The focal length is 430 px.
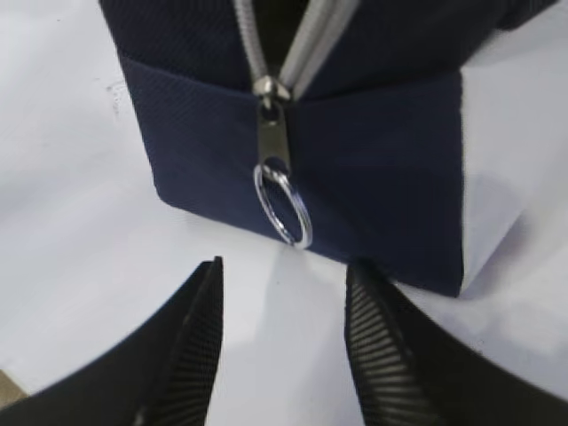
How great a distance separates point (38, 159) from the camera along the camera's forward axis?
25.0 centimetres

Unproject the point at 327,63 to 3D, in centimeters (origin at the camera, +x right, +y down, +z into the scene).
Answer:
(1.0, -3.1, 10.2)

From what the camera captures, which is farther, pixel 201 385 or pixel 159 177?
pixel 159 177

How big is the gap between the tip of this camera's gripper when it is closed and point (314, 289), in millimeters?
68

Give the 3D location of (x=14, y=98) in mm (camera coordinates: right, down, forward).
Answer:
(-179, -64, 289)

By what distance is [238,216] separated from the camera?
6.95 inches

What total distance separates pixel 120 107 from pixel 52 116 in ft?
0.14

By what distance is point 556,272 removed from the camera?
0.18m

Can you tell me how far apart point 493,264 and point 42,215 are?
217 mm

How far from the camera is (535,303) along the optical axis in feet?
0.56

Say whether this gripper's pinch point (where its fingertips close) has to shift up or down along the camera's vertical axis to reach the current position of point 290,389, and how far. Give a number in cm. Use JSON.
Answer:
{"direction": "down", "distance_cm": 4.6}

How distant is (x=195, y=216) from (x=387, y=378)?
152mm

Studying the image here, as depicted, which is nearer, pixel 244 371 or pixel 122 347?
pixel 122 347

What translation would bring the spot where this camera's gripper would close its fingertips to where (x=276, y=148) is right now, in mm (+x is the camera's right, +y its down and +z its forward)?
(-2, -39, 5)

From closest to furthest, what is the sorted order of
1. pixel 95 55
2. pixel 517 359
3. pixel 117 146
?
1. pixel 517 359
2. pixel 117 146
3. pixel 95 55

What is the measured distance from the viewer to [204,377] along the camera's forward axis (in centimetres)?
9.8

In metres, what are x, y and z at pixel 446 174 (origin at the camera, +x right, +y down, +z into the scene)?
(0.049, -0.007, 0.134)

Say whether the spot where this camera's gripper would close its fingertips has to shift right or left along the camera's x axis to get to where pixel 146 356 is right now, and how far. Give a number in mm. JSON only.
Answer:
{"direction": "left", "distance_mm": 22}

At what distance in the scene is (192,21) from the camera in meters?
0.10

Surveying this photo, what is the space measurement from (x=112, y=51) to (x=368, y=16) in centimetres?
27.2

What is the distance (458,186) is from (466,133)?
18 millimetres

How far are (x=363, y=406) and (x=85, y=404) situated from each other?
6.5 centimetres

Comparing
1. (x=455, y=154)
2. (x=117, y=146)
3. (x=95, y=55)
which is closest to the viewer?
(x=455, y=154)

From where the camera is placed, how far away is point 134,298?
19.3 centimetres

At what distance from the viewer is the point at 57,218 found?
8.80 inches

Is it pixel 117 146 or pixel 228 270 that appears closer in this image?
pixel 228 270

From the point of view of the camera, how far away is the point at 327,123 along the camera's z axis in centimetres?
11.9
